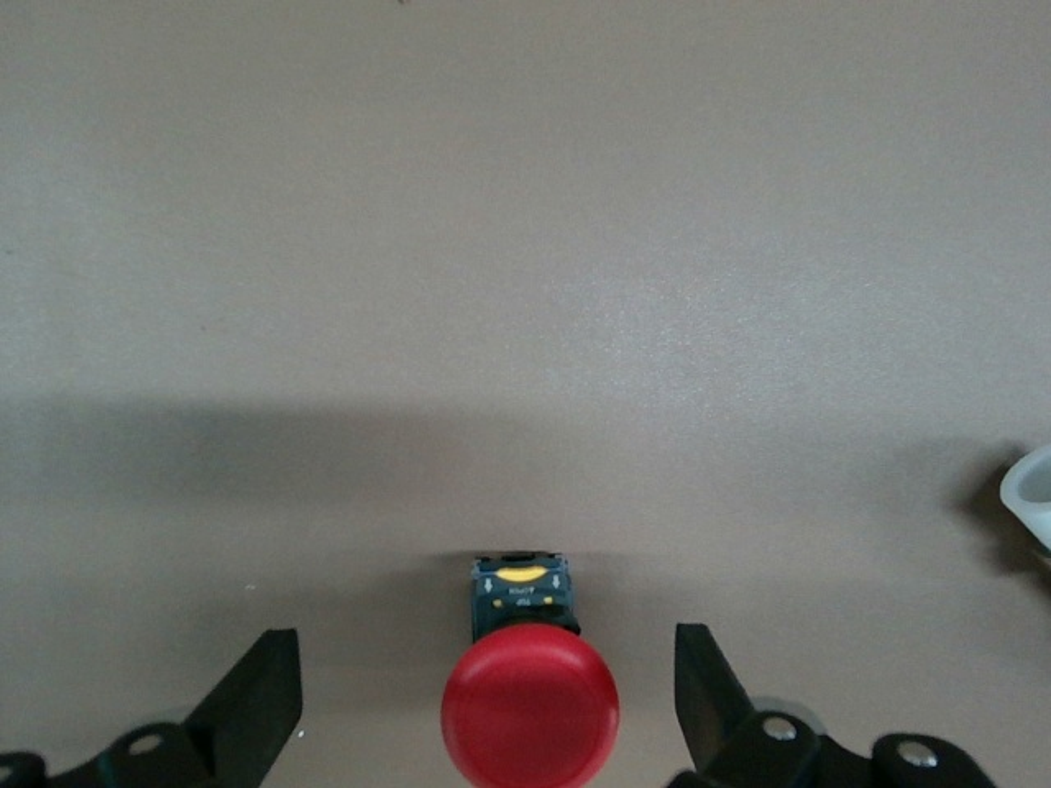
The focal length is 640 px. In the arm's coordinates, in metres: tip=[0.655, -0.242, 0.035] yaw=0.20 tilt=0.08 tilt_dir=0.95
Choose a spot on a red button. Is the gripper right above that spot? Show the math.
Red button: at (531, 706)
Going straight down, the gripper lands at: (490, 641)
Gap right in the image ~ 0.009 m
Gap up in the image ~ -0.003 m
Image right, in the arm's axes = (cos(yaw), sin(yaw)) = (cos(0.20), sin(0.20)) = (0.980, 0.199)
Image up, in the arm's axes = (-sin(yaw), cos(yaw)) = (-0.199, 0.980)
Move = gap right * image right + gap up * image up = 0.009 * (0.980, 0.199) + (-0.003) * (-0.199, 0.980) = (0.009, -0.001) m
Target = tip + move = (0.655, -0.242) + (0.009, -0.001) = (0.664, -0.243) m
Length of the move = sqrt(0.009**2 + (-0.001)**2) = 0.009 m
Lined up (within 0.02 m)? 0.009 < 0.02, so yes
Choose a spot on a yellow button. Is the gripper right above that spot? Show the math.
Yellow button: at (509, 573)
Going straight down, the gripper lands at: (490, 641)
Gap right in the image ~ 0.006 m
Gap up in the image ~ 0.014 m
Image right, in the arm's axes = (cos(yaw), sin(yaw)) = (cos(0.20), sin(0.20)) = (0.980, 0.199)
Image up, in the arm's axes = (-sin(yaw), cos(yaw)) = (-0.199, 0.980)
Move = gap right * image right + gap up * image up = 0.006 * (0.980, 0.199) + 0.014 * (-0.199, 0.980) = (0.003, 0.015) m
Target = tip + move = (0.655, -0.242) + (0.003, 0.015) = (0.658, -0.227) m
Length of the move = sqrt(0.003**2 + 0.015**2) = 0.015 m
Lined up (within 0.02 m)? 0.015 < 0.02, so yes
